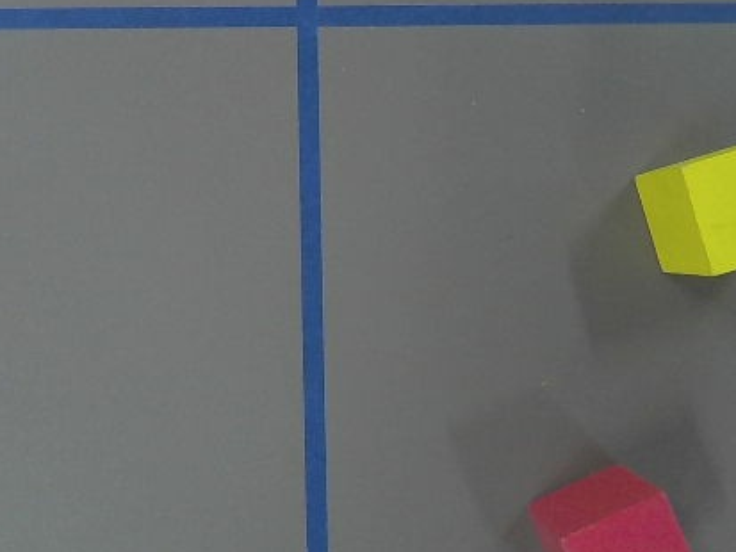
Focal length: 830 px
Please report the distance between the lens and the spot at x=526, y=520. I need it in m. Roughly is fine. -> Roughly 0.41 m
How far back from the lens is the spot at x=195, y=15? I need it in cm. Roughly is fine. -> Roughly 38 cm
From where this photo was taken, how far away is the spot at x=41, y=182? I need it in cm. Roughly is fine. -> Roughly 38 cm
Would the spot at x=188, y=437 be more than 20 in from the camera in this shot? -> Nope
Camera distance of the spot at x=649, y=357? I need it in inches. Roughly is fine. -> Roughly 16 in
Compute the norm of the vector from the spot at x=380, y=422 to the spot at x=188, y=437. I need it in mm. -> Roughly 91 mm
